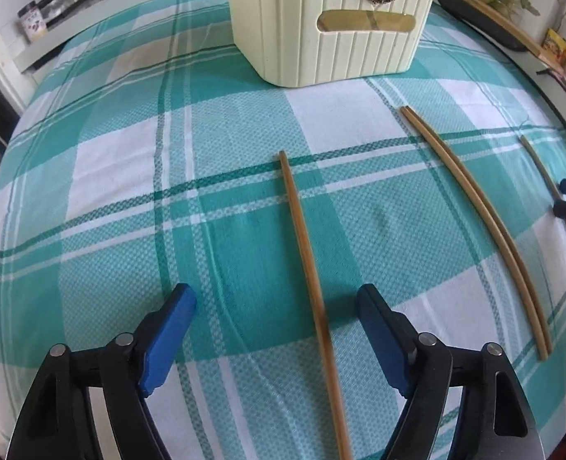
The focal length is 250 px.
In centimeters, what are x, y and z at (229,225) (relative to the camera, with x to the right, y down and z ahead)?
(-2.9, -0.2, 13.3)

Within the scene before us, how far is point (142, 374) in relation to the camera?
6.1cm

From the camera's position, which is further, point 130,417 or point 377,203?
point 377,203

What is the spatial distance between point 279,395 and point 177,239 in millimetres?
95

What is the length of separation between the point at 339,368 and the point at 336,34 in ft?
0.677

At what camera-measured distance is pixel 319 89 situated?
178 mm

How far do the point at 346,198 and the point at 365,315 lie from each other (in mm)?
67

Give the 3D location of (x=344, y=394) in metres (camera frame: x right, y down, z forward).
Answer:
(0.030, 0.079, 0.101)

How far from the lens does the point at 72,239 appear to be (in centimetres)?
12.6

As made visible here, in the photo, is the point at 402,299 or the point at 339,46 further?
the point at 339,46

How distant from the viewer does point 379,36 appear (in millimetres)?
149

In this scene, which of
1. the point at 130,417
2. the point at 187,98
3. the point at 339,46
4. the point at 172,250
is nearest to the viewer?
the point at 130,417

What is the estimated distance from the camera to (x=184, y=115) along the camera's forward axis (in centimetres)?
16.6

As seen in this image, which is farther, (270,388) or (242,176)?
(242,176)

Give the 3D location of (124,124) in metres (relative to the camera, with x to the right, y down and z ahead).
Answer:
(-0.128, -0.084, 0.164)

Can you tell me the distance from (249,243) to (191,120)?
105mm

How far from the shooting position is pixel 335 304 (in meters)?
0.119

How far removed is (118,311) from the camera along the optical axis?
0.112 m

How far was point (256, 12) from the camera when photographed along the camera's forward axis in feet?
0.422

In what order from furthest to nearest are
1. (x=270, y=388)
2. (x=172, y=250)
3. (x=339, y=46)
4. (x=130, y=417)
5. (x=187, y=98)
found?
(x=187, y=98), (x=339, y=46), (x=172, y=250), (x=270, y=388), (x=130, y=417)

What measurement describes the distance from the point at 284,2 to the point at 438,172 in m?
0.151

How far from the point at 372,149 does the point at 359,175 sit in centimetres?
2.4

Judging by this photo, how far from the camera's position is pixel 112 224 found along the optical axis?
0.433 ft
